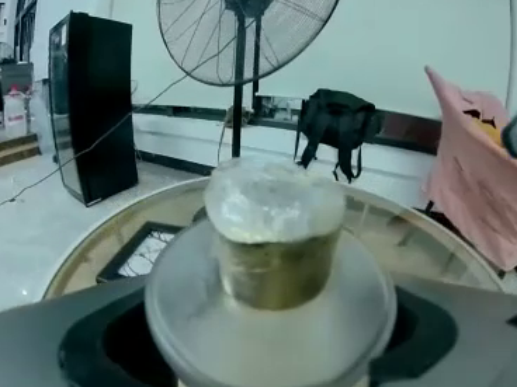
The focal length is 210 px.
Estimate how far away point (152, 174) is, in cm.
162.2
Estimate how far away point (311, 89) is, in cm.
141.8
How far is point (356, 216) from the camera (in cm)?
41.8
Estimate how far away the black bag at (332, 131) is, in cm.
128.4
